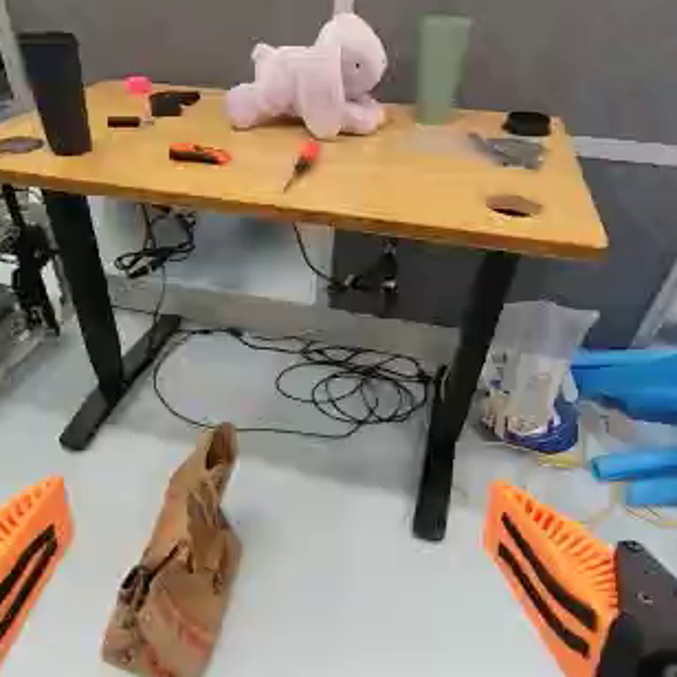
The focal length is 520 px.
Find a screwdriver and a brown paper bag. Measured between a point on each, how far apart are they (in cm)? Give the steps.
Screwdriver: pixel (304, 165), depth ≈ 85.6 cm
Brown paper bag: pixel (165, 620), depth ≈ 78.1 cm
Gap across the image ≈ 74.1 cm
Depth gap = 85.6 - 78.1 = 7.5 cm
Straight-line distance = √(gap across the image² + depth gap²) = √(74.1² + 7.5²) = 74.5 cm
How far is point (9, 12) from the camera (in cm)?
126.1
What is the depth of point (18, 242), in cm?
138.8
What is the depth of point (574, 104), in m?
1.097
